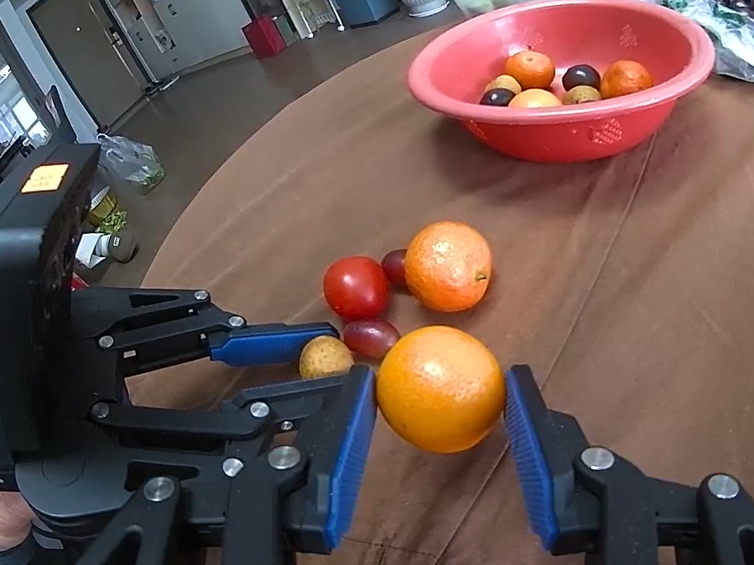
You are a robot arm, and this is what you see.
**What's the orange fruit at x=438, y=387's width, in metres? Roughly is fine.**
About 0.03 metres across.

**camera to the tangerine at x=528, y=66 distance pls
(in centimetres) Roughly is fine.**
Close to 28 centimetres.

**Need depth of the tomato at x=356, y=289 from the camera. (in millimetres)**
Approximately 194 millimetres.

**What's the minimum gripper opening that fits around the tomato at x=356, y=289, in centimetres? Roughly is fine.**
Looks like 3 centimetres.

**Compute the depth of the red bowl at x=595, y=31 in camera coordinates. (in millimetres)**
284 millimetres.

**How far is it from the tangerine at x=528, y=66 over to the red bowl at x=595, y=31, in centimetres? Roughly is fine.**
They're about 7 centimetres apart.

